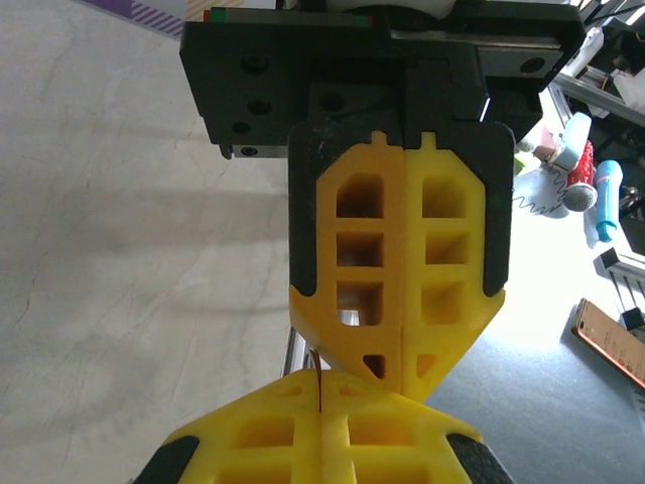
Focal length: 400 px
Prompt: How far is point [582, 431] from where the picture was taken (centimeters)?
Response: roughly 46.4 centimeters

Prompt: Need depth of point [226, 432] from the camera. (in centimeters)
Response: roughly 6.6 centimeters

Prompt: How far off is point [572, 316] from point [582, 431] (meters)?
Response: roughly 0.164 meters

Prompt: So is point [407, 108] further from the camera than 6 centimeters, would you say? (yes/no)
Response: yes

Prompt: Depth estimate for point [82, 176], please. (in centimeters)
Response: roughly 42.7 centimeters

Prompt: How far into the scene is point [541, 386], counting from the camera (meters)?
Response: roughly 0.480 meters

